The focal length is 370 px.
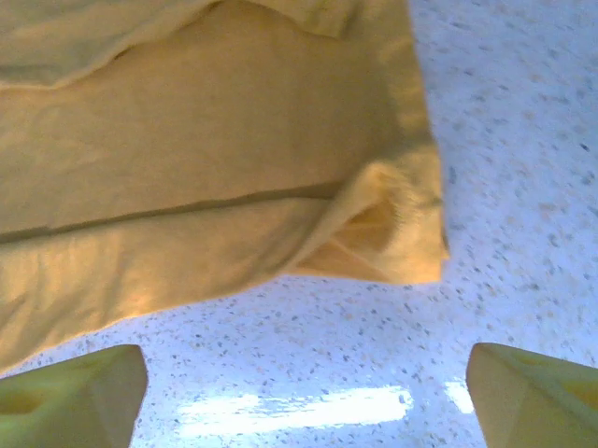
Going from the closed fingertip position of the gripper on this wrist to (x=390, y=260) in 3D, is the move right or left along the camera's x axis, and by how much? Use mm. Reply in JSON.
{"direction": "right", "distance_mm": 38}

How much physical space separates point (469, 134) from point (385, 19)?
0.07 m

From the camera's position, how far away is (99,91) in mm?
218

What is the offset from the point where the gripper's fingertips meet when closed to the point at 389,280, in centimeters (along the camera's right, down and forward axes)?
(4.2, -0.9, 8.7)

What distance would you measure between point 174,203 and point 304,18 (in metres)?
0.12

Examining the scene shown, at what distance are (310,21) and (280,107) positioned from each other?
0.04 m

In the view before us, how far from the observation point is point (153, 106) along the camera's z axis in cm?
21.0

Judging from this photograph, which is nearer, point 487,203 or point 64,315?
point 487,203

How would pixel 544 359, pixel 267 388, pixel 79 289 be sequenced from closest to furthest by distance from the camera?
pixel 544 359
pixel 267 388
pixel 79 289

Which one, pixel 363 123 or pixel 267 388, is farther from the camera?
pixel 267 388

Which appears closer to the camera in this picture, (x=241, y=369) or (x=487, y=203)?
(x=487, y=203)

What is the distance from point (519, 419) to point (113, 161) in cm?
22.5

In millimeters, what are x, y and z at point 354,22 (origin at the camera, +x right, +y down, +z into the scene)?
(27, -103, 182)

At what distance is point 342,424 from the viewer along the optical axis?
0.648 feet

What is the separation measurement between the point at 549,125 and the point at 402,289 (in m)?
0.10

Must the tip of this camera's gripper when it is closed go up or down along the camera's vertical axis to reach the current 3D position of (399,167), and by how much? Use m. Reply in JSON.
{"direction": "up", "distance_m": 0.056}

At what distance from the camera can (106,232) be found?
0.21m

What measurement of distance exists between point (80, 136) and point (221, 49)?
10.3 cm

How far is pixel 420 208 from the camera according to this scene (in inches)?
5.47

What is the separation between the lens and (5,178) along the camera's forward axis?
0.23 m

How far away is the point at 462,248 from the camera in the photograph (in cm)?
17.9

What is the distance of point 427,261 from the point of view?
0.545 ft

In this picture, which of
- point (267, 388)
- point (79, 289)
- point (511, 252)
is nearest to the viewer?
point (511, 252)

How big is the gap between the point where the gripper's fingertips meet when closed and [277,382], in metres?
0.12

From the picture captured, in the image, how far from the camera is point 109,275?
8.74 inches

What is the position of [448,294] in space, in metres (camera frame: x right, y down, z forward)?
(0.074, 0.033, 0.182)

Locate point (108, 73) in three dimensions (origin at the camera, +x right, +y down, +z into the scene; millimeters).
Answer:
(-114, -92, 216)
